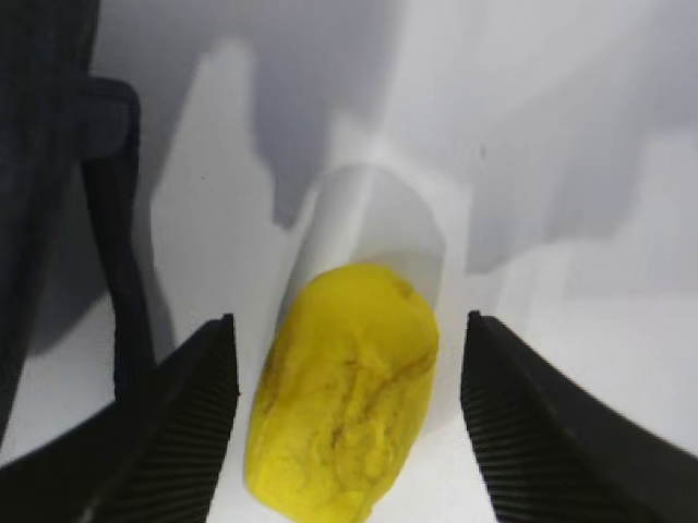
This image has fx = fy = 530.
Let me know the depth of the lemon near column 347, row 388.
~12.4 centimeters
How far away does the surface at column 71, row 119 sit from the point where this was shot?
~9.5 centimeters
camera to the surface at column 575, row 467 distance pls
~6.8 centimeters
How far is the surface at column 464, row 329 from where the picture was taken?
~15.5 centimeters
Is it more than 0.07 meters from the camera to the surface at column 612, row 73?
yes
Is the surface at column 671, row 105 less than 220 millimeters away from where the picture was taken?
yes
